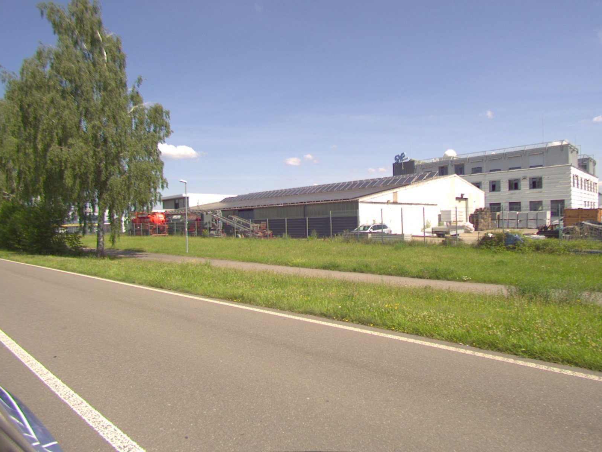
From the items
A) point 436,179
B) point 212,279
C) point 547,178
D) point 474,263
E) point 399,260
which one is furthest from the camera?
point 547,178

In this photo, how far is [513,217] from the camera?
5573 centimetres

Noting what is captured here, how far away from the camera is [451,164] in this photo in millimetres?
67750

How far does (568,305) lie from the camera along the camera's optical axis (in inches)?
354

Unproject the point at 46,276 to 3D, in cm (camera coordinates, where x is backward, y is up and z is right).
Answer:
(-1395, -177, -916)

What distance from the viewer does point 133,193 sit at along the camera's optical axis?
868 inches

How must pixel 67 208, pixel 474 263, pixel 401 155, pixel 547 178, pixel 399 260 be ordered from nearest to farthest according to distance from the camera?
pixel 474 263 < pixel 399 260 < pixel 67 208 < pixel 547 178 < pixel 401 155

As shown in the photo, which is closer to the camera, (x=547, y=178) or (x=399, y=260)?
(x=399, y=260)

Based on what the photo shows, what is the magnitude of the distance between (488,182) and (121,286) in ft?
212

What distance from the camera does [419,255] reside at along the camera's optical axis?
19.9 metres

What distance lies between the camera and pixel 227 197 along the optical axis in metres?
72.4

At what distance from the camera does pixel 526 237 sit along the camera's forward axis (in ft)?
61.8

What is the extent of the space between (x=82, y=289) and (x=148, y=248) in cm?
2392

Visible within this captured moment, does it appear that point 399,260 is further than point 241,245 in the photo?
No

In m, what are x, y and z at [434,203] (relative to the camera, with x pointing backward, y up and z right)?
(-42.03, 2.51, 15.17)

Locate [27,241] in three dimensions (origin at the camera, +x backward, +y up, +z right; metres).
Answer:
(-27.15, -1.03, -19.14)

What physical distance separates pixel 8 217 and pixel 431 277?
3431 cm

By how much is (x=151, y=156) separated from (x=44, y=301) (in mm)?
18796

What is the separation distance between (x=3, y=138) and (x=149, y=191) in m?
15.3

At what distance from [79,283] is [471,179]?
65380mm

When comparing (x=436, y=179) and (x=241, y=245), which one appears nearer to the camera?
(x=241, y=245)

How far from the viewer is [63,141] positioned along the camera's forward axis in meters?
23.1

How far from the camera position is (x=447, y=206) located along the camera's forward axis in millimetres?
44532
